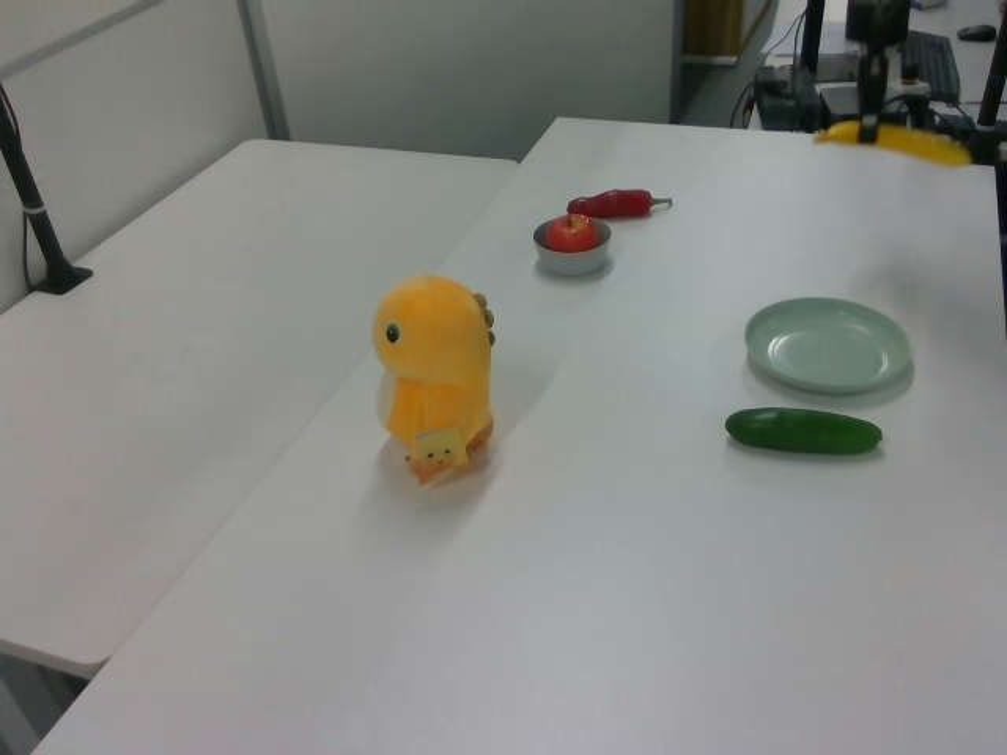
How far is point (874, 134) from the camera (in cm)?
124.1
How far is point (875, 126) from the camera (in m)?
1.243
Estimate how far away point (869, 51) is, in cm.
119.4
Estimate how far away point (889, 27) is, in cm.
117.8
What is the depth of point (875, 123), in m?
1.241
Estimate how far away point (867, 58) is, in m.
1.196
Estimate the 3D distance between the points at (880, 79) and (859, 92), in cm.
5.0
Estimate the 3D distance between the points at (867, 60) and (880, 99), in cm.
5.1
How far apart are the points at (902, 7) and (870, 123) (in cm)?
14.2
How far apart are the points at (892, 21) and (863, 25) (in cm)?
3.4
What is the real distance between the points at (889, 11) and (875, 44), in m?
0.040
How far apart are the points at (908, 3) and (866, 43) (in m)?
0.065
